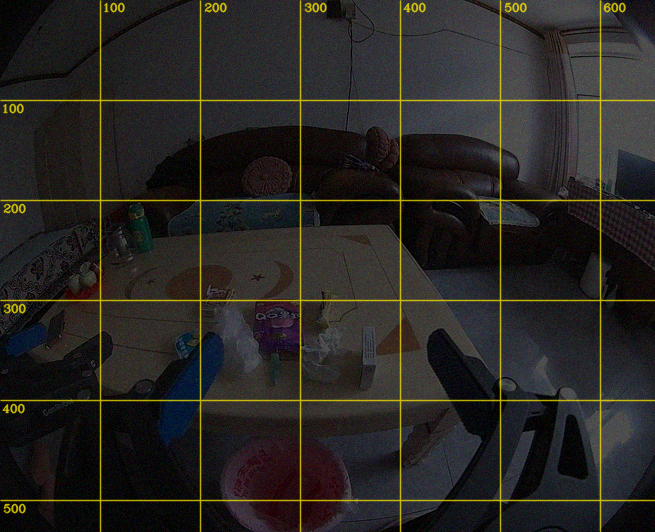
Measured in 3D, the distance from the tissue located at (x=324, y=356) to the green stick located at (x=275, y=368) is 0.3 feet.
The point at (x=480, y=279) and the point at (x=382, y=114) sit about 5.1 feet from each other.
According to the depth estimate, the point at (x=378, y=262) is 2.4 feet from the camera.
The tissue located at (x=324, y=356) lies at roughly 1.2 feet from the camera.
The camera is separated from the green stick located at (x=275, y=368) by 1.3 feet.
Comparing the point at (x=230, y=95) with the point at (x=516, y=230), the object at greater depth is the point at (x=230, y=95).
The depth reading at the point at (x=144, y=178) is 6.6 feet.
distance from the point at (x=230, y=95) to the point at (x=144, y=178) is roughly 4.1 feet
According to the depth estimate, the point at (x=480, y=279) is 4.8 feet from the camera.
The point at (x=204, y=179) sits 5.8 feet from the camera.
